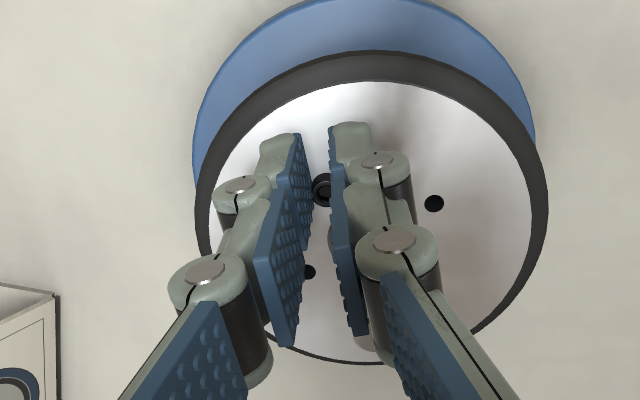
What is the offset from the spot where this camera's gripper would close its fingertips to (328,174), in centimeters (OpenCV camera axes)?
(0.3, -0.5, 1.7)

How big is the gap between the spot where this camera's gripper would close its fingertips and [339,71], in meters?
0.04

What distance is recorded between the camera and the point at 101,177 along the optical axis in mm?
277

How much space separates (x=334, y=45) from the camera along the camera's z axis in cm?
22.8

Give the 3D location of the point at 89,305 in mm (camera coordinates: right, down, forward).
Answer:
(-124, 57, 312)

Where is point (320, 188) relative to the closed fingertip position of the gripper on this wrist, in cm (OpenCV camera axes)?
(0.0, -0.1, 1.8)

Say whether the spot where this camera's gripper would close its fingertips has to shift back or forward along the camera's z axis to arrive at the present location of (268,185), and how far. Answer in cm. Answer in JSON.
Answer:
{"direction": "back", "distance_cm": 2.1}

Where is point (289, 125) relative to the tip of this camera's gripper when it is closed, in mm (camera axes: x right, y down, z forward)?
(-10, -21, 14)

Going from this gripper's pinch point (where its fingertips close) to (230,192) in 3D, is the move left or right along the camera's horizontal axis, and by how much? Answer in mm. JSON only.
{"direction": "left", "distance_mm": 23}

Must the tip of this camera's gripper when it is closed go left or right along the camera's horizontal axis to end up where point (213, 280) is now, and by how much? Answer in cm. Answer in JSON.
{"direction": "left", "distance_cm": 2.1}

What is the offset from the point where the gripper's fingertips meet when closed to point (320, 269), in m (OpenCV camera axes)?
(0.000, 0.028, 0.038)

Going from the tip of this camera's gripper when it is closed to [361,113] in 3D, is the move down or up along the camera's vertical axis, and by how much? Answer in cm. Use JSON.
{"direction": "up", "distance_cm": 2.4}

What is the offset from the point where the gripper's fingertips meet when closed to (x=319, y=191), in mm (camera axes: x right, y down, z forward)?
(0, 0, 19)

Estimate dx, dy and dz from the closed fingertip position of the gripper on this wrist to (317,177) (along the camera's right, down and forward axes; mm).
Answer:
(-1, -4, 17)

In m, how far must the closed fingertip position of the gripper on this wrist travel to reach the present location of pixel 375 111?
0.03

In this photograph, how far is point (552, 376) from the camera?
32.4cm

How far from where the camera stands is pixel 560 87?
0.25 m
